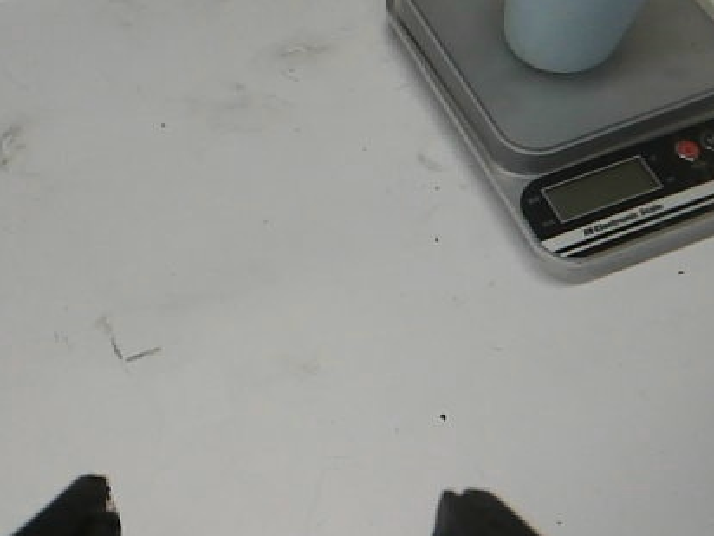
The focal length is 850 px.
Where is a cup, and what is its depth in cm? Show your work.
Pixel: (569, 18)
Edge pixels: (505, 21), (631, 21)
Size in pixels = 631 - 505 = 126 px
Real size ≈ 5.7 cm
Depth = focal length · real size / size in pixels = 850 · 5.7 / 126 = 38.5 cm
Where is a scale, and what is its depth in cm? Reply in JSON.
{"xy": [619, 162], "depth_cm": 41.5}
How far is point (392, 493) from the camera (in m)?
0.365
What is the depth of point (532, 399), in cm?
38.3
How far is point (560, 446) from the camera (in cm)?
37.2
